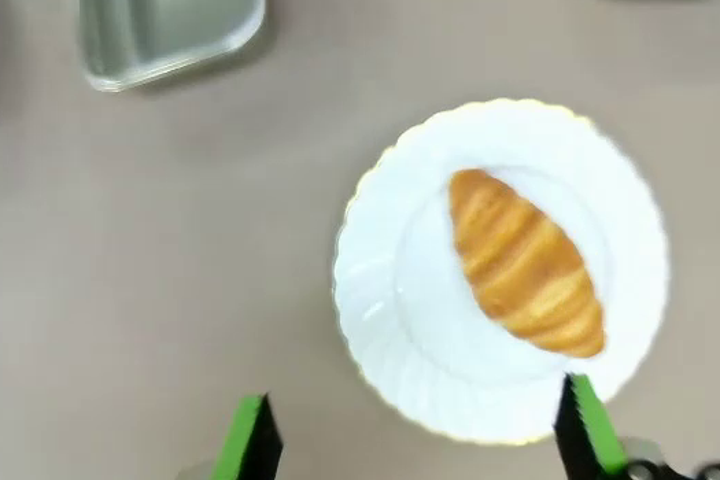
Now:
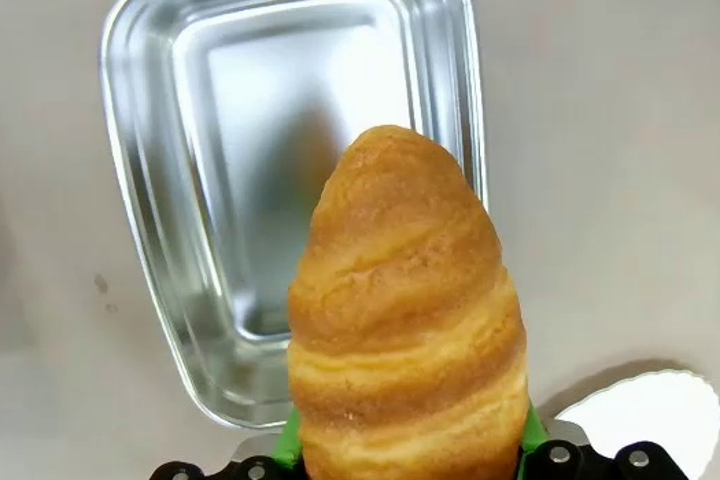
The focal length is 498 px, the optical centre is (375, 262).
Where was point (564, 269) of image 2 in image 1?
[383, 6]
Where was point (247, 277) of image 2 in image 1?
[149, 27]
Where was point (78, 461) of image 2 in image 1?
[22, 215]
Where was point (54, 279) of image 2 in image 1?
[41, 53]
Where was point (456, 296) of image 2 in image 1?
out of view
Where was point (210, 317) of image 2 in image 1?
[117, 43]
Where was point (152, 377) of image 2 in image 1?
[82, 117]
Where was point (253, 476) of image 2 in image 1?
on the gripper
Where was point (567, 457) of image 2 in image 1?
on the gripper
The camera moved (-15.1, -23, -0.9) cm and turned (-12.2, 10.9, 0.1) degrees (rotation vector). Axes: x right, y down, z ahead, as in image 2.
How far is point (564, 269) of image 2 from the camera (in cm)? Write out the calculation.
Same point in image 1: (383, 6)
Lens distortion: too large to triangulate
Depth by eye ≈ 25.9 cm
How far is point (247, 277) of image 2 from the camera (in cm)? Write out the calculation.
Same point in image 1: (149, 27)
Lens distortion: too large to triangulate
Depth by eye ≈ 23.3 cm
